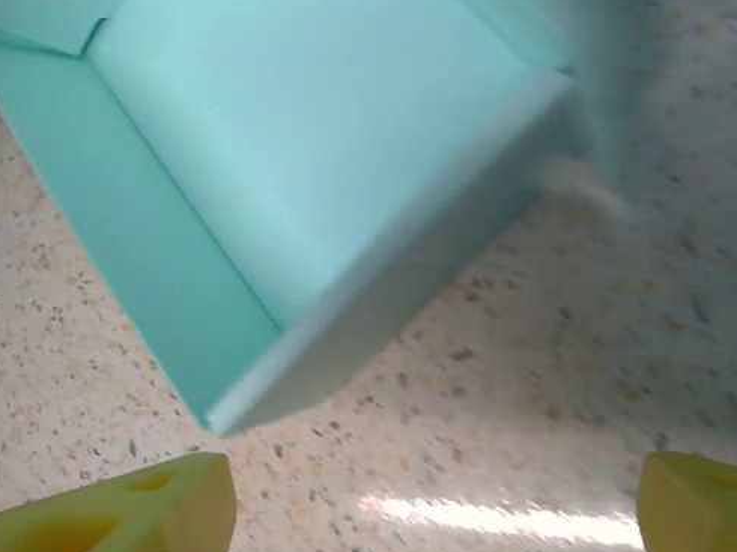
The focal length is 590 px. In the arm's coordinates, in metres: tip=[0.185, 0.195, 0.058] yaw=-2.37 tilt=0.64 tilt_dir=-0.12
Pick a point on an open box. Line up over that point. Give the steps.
Open box: at (306, 94)
Where the gripper would land: (524, 417)
Error right in the picture ≈ -0.060 m
Error up in the picture ≈ 0.085 m
Picture right, in the arm's axes = (cos(yaw), sin(yaw)) = (cos(-2.37), sin(-2.37)) = (-0.717, -0.697)
Picture up, in the arm's axes = (-sin(yaw), cos(yaw)) = (0.697, -0.717)
Move = error right × picture right + error up × picture up = -0.060 × (-0.717, -0.697) + 0.085 × (0.697, -0.717) = (0.102, -0.019) m
Goal = tip + move = (0.185, 0.195) + (0.102, -0.019) = (0.287, 0.176) m
Distance to move = √(0.102² + (-0.019)²) = 0.104 m
Lined up already (within 0.02 m)? 0.104 ≥ 0.02, so no
